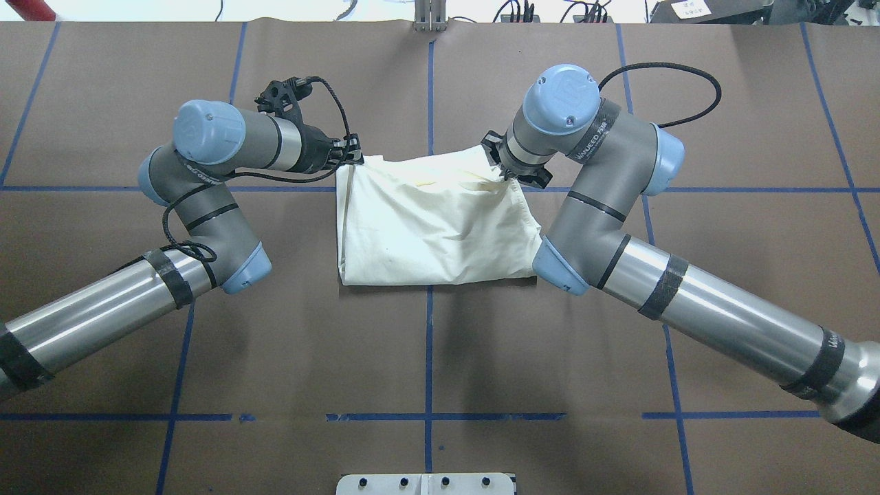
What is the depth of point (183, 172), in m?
0.62
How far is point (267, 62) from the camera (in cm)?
98.9
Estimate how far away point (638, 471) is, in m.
0.73
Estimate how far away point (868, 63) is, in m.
1.02
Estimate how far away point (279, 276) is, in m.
0.83
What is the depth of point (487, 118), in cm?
95.4
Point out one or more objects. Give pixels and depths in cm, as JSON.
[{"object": "black power adapter box", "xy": [664, 12], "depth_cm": 112.2}, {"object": "aluminium frame post", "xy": [430, 15], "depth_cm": 99.2}, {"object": "red water bottle", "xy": [29, 10], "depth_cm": 112.3}]
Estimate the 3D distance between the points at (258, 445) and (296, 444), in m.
0.06
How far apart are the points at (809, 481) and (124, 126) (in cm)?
133.6
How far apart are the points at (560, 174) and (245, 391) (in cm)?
66.5
